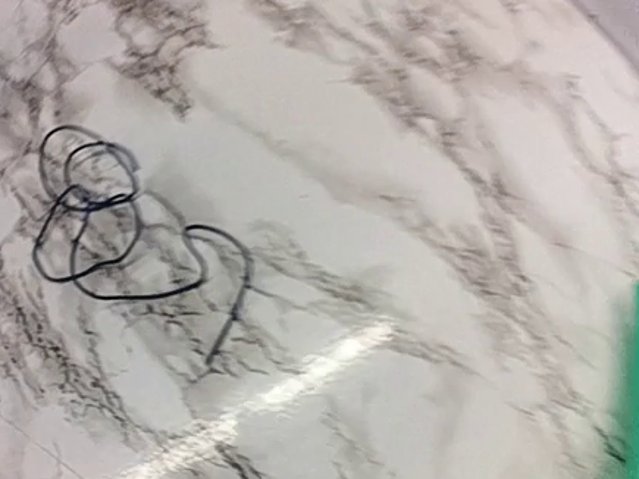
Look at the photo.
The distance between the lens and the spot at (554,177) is 11.2 inches.
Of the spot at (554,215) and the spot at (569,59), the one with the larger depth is the spot at (569,59).
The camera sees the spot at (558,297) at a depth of 10.1 inches.
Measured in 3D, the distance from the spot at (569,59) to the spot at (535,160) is 4.2 inches.
